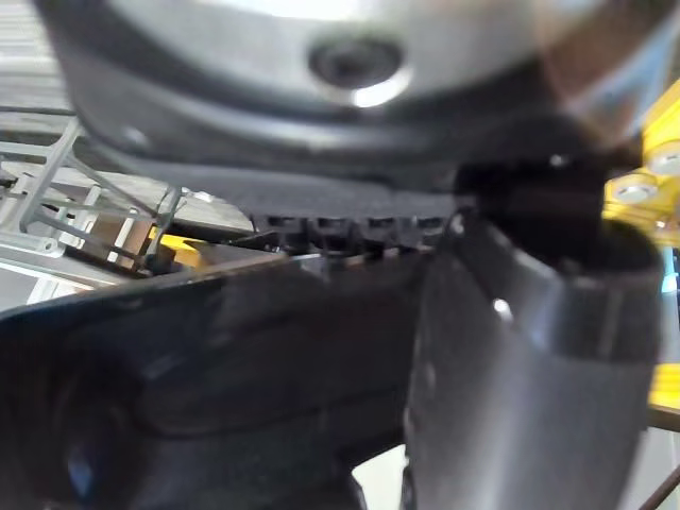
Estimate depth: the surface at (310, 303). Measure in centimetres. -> The camera is 13.7 cm from the surface at (310, 303).
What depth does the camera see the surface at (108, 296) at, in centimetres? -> Somewhere near 11.8 cm.
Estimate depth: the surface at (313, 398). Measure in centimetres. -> Roughly 14.3 cm.
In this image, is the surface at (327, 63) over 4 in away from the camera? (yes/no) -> No
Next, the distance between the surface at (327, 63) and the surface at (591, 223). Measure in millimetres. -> I get 50 mm.
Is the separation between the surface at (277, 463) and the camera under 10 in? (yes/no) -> Yes
